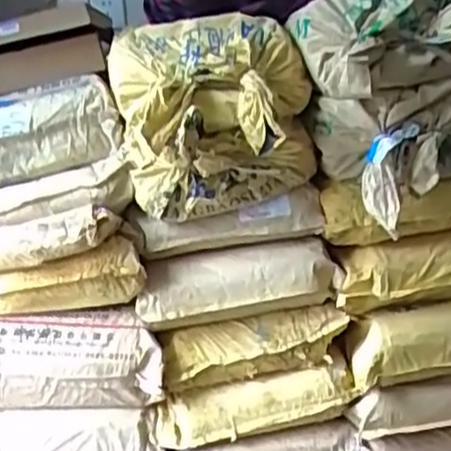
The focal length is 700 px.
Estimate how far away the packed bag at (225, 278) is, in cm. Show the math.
Endpoints: (134, 307), (339, 273)
True span ~ 43.3 cm
Span in the image = sqrt((339 - 134)**2 + (307 - 273)**2) = 208 px
Depth = focal length * true span / span in the image = 700 * 43.3 / 208 = 145.7 cm
